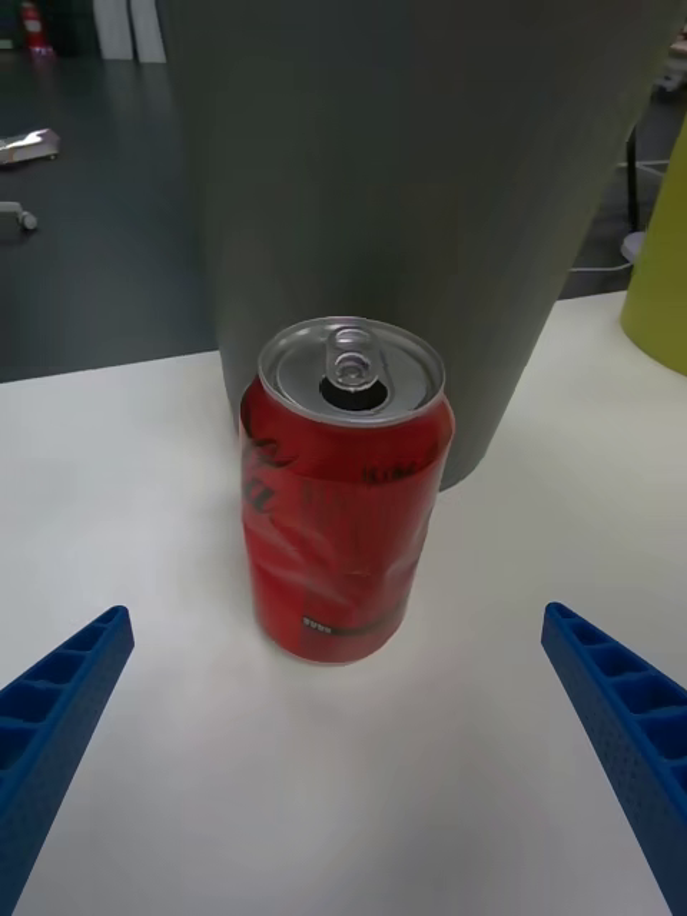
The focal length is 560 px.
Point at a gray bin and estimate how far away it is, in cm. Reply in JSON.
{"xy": [402, 173], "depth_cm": 17.4}
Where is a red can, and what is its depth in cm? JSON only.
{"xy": [345, 494], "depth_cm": 15.4}
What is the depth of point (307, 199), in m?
0.185
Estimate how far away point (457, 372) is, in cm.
23.9
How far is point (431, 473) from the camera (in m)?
0.163
